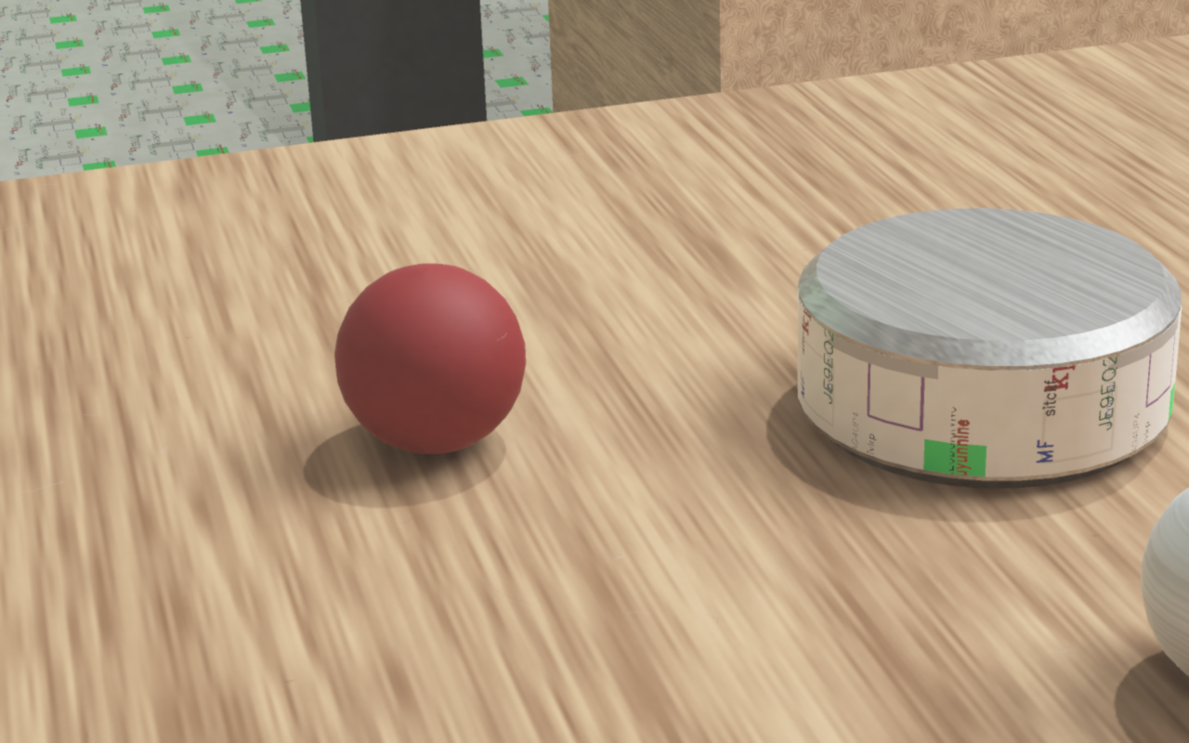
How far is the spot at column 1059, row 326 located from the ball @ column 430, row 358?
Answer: 5.3in
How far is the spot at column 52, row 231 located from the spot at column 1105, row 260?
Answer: 12.0in
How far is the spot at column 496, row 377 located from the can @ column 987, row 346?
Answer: 4.2in
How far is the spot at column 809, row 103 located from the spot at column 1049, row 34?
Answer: 55.3in
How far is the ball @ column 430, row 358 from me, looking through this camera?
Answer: 18.7in
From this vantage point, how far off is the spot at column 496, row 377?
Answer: 18.9in
